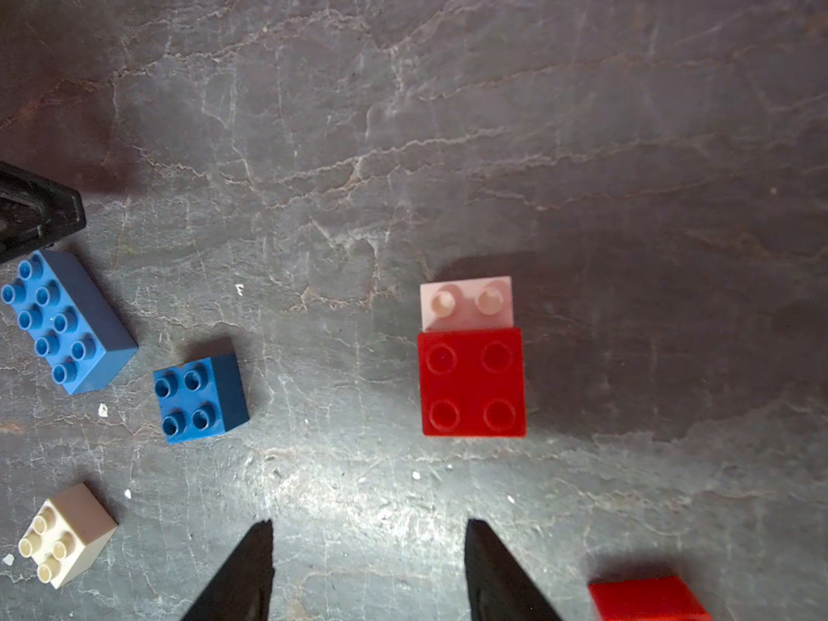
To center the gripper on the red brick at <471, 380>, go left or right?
It's right for the red brick at <471, 380>.
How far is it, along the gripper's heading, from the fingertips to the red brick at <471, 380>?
That'd be 3.7 cm.
